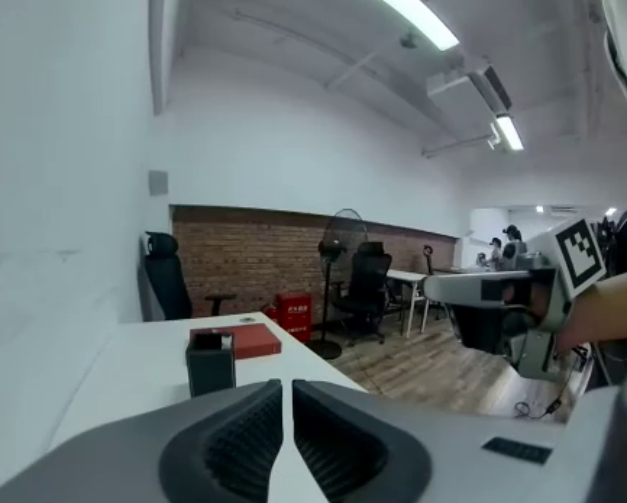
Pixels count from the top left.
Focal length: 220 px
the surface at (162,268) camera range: 3.9 feet.
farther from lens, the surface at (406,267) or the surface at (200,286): The surface at (406,267).
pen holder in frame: True.
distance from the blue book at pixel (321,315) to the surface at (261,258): Not in frame.
